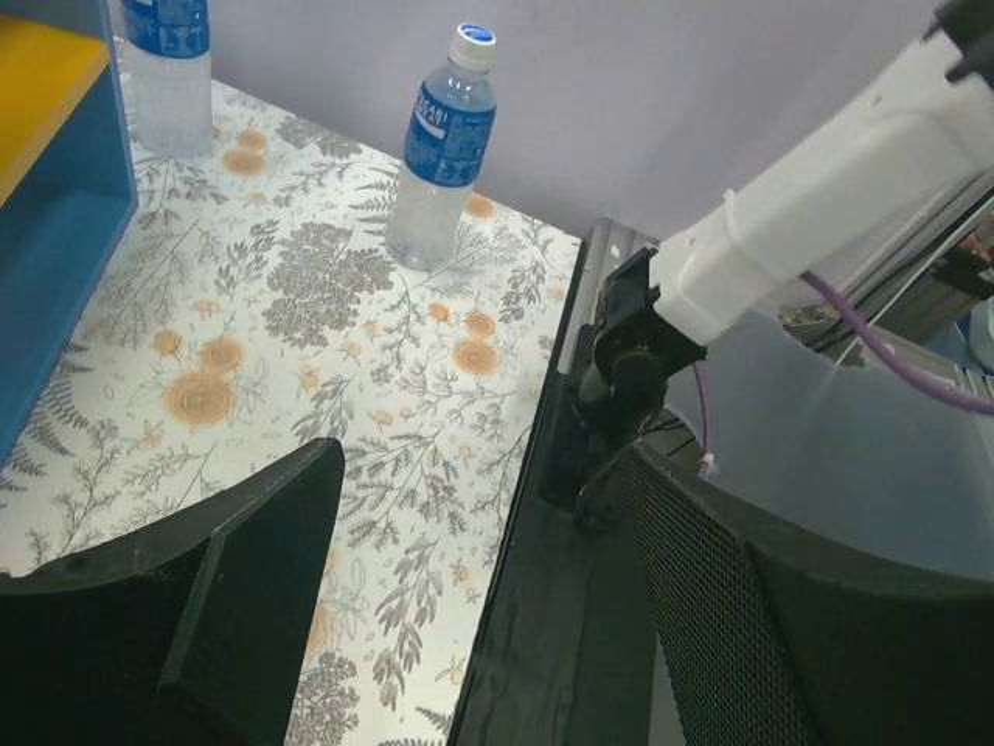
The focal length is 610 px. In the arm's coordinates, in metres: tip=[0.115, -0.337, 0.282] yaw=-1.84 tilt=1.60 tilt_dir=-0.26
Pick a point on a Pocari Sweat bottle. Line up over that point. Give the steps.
Pocari Sweat bottle: at (457, 104)
Spot straight below the gripper: (336, 706)
Gap right in the image ≈ 0.006 m
Gap up in the image ≈ 0.368 m
Image right, in the arm's axes = (cos(yaw), sin(yaw)) = (cos(-1.84), sin(-1.84)) = (-0.266, -0.964)
Image up, in the arm's axes = (-sin(yaw), cos(yaw)) = (0.964, -0.266)
Move = gap right * image right + gap up * image up = 0.006 * (-0.266, -0.964) + 0.368 * (0.964, -0.266) = (0.353, -0.104) m
New position = tip + move = (0.115, -0.337) + (0.353, -0.104) = (0.468, -0.441) m
Length of the move = sqrt(0.353^2 + (-0.104)^2) = 0.368 m
Lined up already (within 0.02 m)? 0.368 >= 0.02, so no
